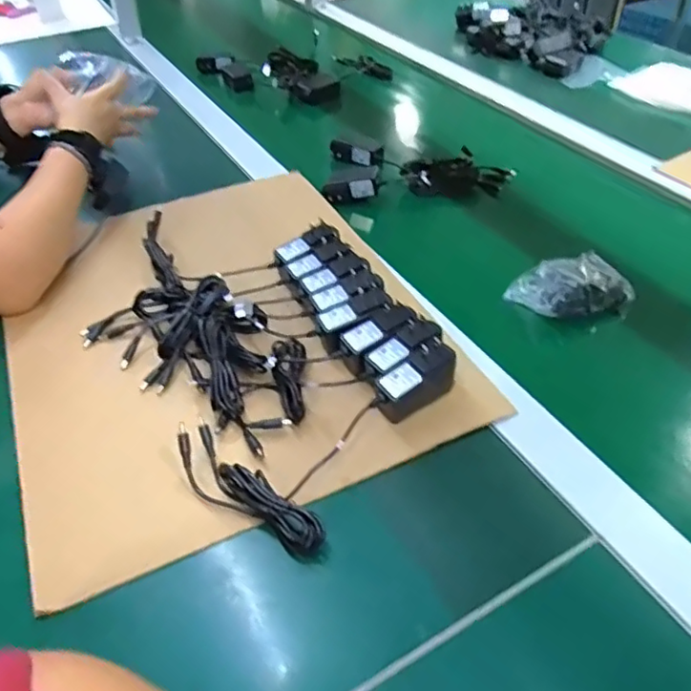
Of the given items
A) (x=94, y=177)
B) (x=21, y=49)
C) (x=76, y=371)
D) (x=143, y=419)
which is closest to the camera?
(x=143, y=419)

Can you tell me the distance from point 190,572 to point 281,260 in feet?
1.062

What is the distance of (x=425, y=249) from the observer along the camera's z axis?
2.756 ft

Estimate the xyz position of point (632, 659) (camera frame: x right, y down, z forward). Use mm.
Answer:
(227, 249, 478)

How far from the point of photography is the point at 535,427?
504 mm

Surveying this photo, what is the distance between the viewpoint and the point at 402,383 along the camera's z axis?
1.592ft

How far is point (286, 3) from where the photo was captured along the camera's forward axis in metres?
2.000

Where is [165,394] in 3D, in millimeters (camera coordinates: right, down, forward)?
(-158, 43, 531)

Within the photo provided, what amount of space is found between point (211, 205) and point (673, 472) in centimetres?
93.8

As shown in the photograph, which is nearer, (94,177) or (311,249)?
(311,249)

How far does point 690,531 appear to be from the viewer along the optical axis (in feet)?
3.377

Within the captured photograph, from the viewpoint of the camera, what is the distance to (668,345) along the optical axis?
48.70 inches

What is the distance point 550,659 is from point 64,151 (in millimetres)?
696

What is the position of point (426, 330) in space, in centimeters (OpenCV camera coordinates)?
(6.9, -1.3, 51.8)

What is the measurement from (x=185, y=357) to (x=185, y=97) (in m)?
0.965

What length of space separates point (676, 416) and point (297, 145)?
0.883 metres

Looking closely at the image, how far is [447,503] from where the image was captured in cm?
45.3

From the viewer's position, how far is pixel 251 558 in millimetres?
428

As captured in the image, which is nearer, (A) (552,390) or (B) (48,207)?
(B) (48,207)

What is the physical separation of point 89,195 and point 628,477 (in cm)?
102.0

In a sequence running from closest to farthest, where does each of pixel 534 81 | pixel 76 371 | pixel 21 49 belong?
pixel 76 371 → pixel 534 81 → pixel 21 49

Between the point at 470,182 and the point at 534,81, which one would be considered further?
the point at 534,81

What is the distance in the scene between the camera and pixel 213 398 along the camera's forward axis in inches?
20.21
